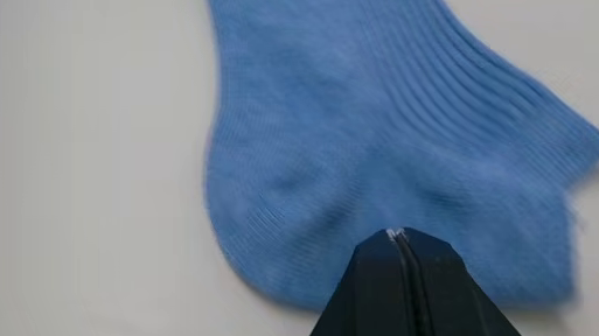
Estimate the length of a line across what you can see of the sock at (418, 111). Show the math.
Physical size: about 9.4 cm
Endpoints: (217, 114), (570, 110)
Apparent size = sqrt((570 - 217)^2 + (114 - 110)^2) = 353 px
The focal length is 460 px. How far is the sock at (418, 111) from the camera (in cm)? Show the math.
Depth = focal length * physical size / apparent size = 460 * 9.4 / 353 = 12.2 cm
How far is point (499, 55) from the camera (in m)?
0.134
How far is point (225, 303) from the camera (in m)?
0.092
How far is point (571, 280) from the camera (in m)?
0.097
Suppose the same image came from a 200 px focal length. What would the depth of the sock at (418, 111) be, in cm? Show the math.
Depth = focal length * physical size / apparent size = 200 * 9.4 / 353 = 5.3 cm
